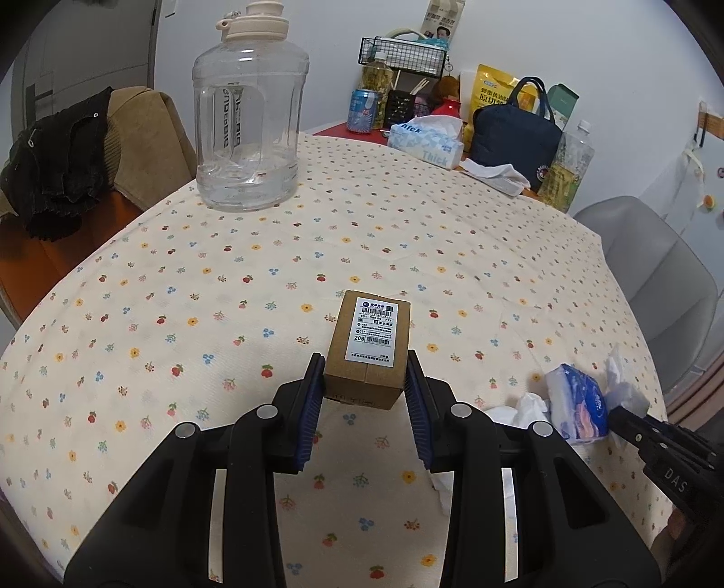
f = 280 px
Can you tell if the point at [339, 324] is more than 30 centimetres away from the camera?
no
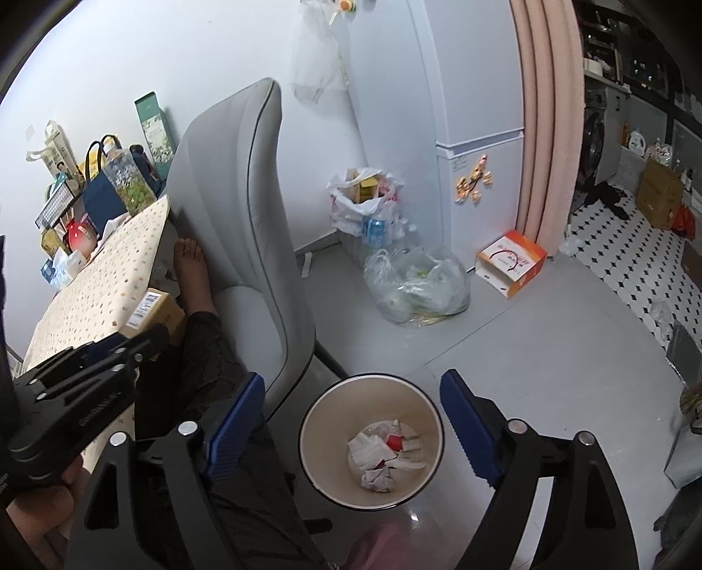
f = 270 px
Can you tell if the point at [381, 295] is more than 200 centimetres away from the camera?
no
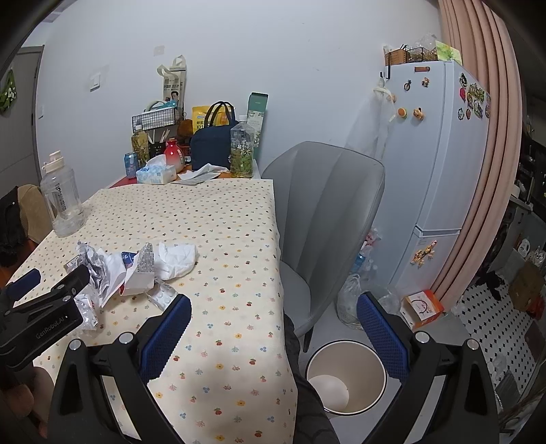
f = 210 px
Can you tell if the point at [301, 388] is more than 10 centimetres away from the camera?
yes
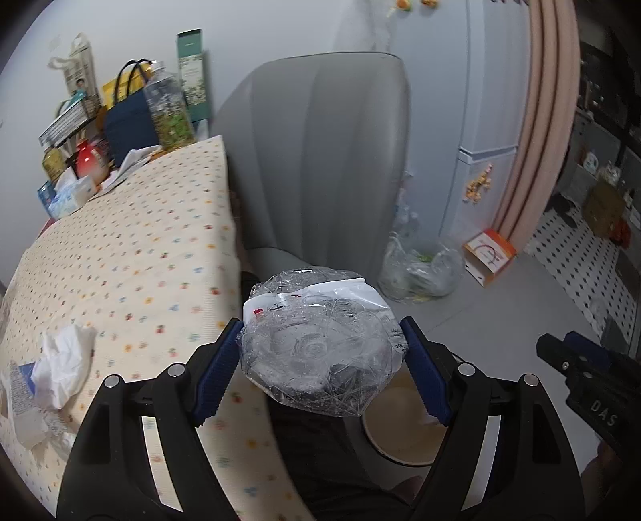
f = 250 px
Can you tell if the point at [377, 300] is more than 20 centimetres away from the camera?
no
